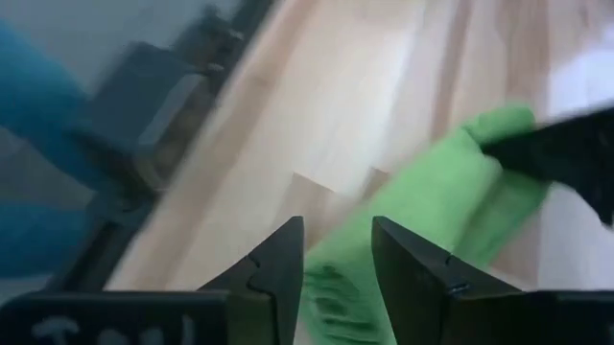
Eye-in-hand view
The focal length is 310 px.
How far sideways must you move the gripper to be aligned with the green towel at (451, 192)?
72mm to the right
